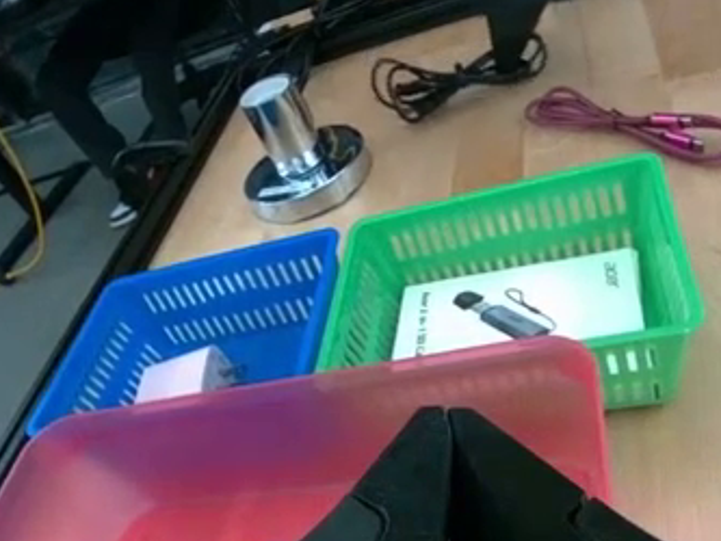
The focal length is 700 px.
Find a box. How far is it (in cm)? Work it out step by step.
Pixel: (568, 299)
Edge pixels: (396, 328), (638, 288)
Size in pixels = √((638 - 396)² + (328 - 288)²) = 245 px
Actual size ≈ 11.5 cm
Distance from the camera = focal length × actual size / size in pixels = 700 × 11.5 / 245 = 32.9 cm
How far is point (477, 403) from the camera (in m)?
0.270
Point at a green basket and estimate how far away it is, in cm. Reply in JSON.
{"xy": [592, 208], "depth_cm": 33.6}
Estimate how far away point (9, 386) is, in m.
2.310
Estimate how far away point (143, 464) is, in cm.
33.2
